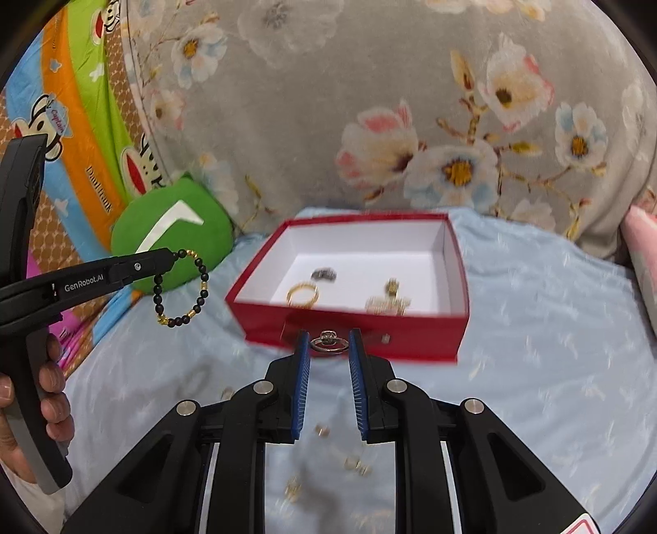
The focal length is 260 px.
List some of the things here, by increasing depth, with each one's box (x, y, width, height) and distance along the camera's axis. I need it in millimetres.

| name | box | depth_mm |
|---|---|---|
| small gold earring | [285, 476, 16, 27] | 195 |
| small gold earring | [344, 456, 17, 15] | 214 |
| gold hair clip | [365, 279, 46, 36] | 395 |
| small gold earring | [385, 279, 14, 20] | 416 |
| red box | [226, 213, 243, 149] | 516 |
| green round pillow | [111, 175, 122, 118] | 573 |

